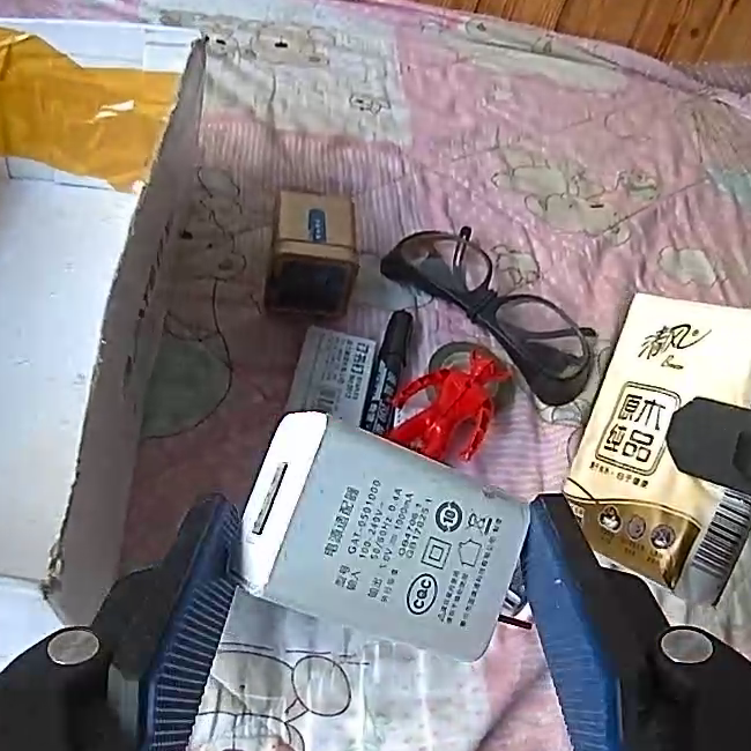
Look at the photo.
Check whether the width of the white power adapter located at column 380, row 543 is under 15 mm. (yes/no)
No
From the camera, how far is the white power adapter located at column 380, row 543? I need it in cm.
Roughly 10.4 cm
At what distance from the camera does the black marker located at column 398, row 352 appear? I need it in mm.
Roughly 386 mm
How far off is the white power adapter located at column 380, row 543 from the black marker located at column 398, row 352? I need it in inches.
Roughly 11.1 in
